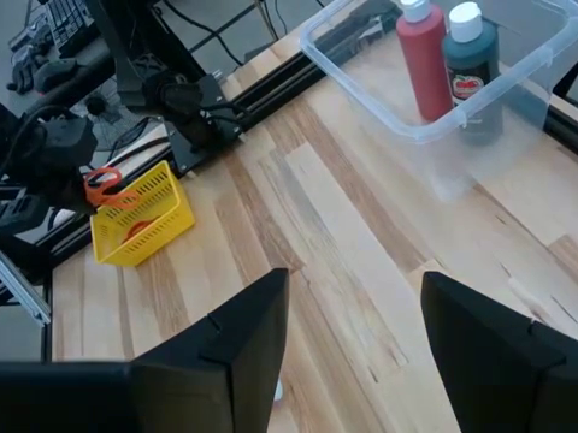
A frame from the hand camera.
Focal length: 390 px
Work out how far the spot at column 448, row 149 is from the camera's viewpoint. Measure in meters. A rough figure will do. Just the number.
0.39
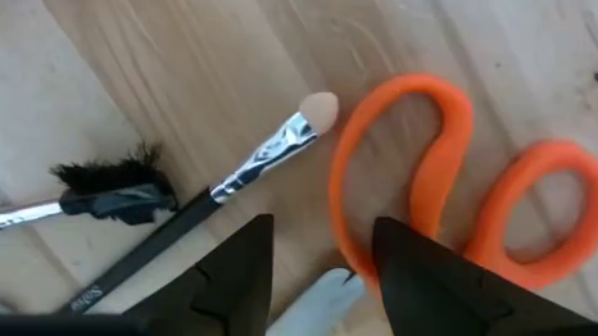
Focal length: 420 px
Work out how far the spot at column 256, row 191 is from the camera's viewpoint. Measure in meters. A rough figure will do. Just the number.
0.11
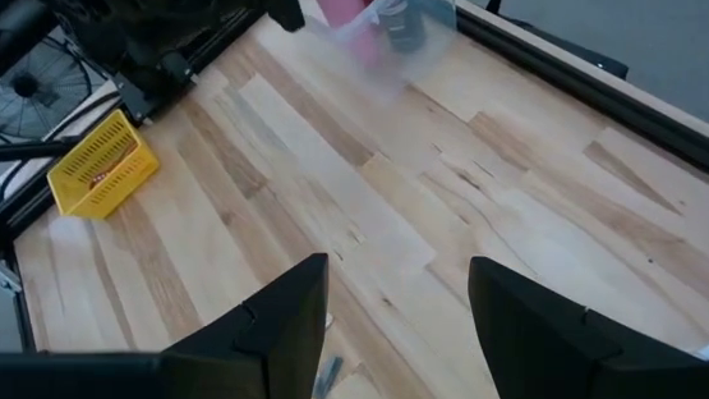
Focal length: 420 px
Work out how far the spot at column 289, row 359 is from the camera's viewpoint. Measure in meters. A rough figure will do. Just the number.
0.07
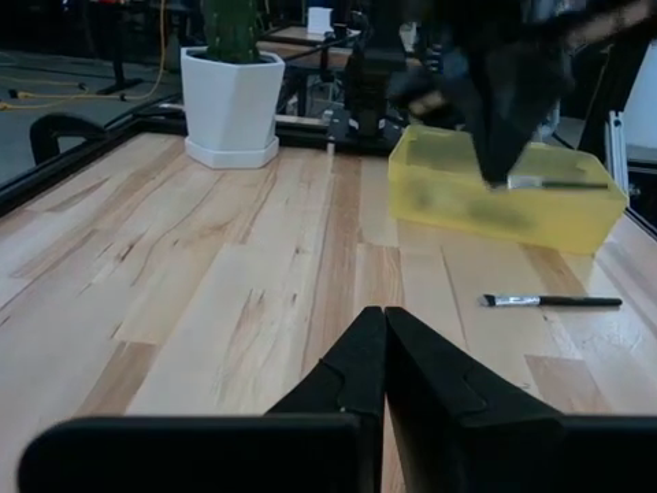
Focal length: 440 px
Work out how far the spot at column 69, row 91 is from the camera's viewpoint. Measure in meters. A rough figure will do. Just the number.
4.07
